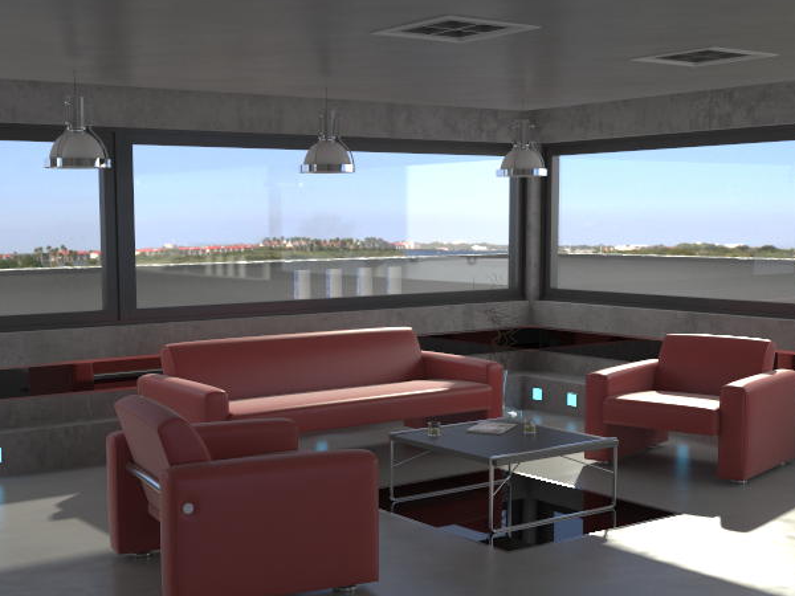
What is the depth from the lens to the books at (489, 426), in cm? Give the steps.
Edge pixels: (471, 425), (512, 429)
Real size across the line of sight ≈ 26.7 cm
Size in pixels = √((512 - 471)² + (429 - 425)²) = 41 px
Focal length ≈ 1180 px
Depth = focal length × real size / size in pixels = 1180 × 26.7 / 41 = 768.4 cm
